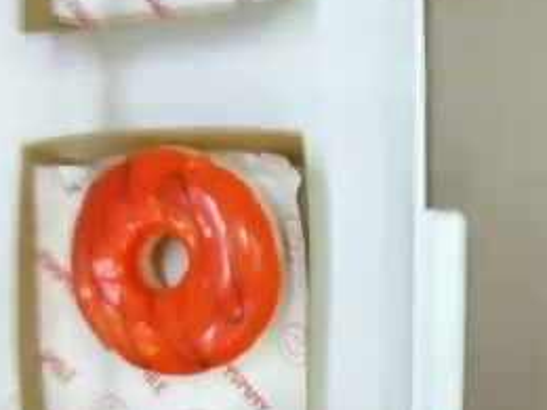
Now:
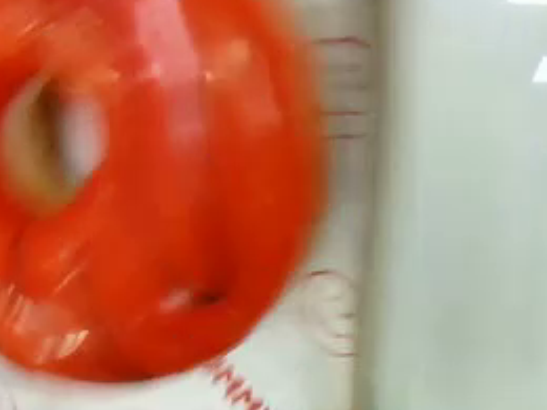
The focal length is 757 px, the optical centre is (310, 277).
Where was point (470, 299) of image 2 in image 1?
[319, 341]
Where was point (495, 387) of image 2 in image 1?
[332, 386]
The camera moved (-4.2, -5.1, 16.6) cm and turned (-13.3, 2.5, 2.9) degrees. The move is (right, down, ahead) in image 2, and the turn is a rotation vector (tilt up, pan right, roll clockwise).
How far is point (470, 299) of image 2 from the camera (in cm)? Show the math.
Same point in image 1: (319, 341)
Lens distortion: small
Corrected for the turn = (319, 341) rotated by (13.3, -2.5, -2.9) degrees = (285, 165)
Disparity in x = 285 - 470 = -185 px
Pixels from centre = 285 - 310 = -25 px
Depth = (focal length · move right - pixels from centre · move ahead) / disparity = (757 · (-4.2) - (-25) · 16.6) / (-185) = (-3179.4 - (-415)) / (-185) = -2764.4 / (-185) = 14.9 cm
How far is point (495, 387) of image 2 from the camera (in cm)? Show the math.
Same point in image 1: (332, 386)
Lens distortion: small
Corrected for the turn = (332, 386) rotated by (13.3, -2.5, -2.9) degrees = (300, 209)
Disparity in x = 300 - 495 = -195 px
Pixels from centre = 300 - 310 = -10 px
Depth = (focal length · move right - pixels from centre · move ahead) / disparity = (757 · (-4.2) - (-10) · 16.6) / (-195) = (-3179.4 - (-166)) / (-195) = -3013.4 / (-195) = 15.5 cm
